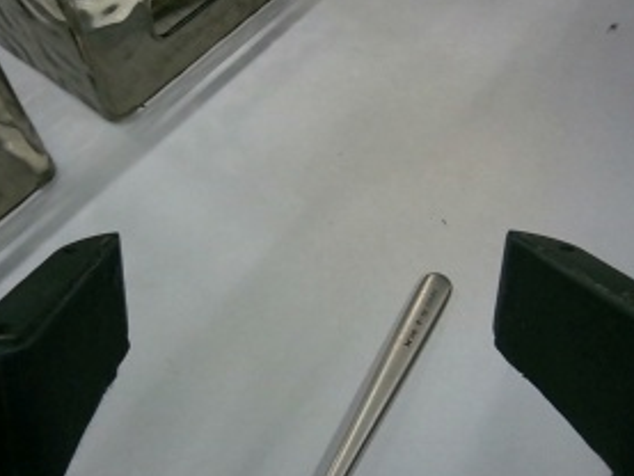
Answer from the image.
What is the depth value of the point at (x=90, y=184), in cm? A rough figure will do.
Roughly 23 cm.
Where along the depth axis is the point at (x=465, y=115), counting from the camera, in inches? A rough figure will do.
The camera is 11 in from the point at (x=465, y=115).
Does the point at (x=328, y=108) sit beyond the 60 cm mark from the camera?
no
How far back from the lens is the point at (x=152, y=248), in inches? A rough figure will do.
I'd say 9 in.
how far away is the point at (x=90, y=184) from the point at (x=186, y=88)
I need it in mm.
approx 75 mm
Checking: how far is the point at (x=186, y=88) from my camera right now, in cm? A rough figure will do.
Looks like 26 cm.
